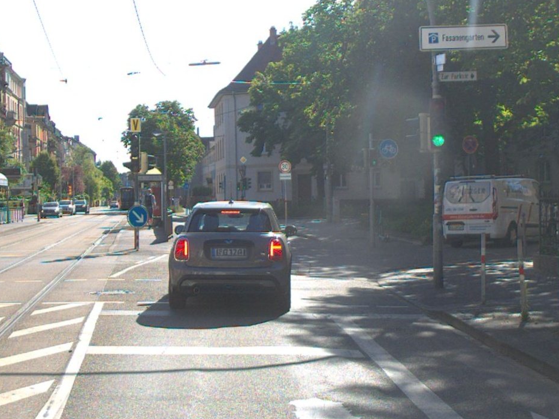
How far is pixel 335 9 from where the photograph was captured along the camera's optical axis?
37.1m

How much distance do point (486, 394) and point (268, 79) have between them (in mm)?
67318

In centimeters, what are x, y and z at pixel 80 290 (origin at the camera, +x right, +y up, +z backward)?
(-328, -127, -1582)

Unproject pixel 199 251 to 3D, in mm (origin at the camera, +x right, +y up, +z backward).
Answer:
(-1046, -516, -12614)

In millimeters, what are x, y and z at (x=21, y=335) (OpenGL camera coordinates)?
(-2839, -1320, -10532)

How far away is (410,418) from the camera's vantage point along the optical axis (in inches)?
278

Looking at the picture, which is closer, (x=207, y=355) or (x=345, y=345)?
(x=207, y=355)

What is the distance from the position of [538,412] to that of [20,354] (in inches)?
192

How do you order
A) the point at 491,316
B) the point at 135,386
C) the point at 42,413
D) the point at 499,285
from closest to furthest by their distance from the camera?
the point at 42,413, the point at 135,386, the point at 491,316, the point at 499,285

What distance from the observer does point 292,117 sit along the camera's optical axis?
76.5m

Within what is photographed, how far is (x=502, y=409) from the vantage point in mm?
7308

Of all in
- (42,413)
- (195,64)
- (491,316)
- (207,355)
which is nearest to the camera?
(42,413)

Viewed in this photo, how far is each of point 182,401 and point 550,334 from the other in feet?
15.4

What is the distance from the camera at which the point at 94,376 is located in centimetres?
825

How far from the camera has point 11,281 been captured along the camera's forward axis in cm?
1777

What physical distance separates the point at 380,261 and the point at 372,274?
3.12 m

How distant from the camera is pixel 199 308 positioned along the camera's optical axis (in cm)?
1323

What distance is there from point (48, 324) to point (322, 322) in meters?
3.39

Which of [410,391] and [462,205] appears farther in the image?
[462,205]

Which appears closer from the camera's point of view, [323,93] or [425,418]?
[425,418]

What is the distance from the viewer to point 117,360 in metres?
9.09

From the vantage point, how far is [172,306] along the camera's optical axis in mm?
13046

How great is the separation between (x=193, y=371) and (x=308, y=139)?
187ft
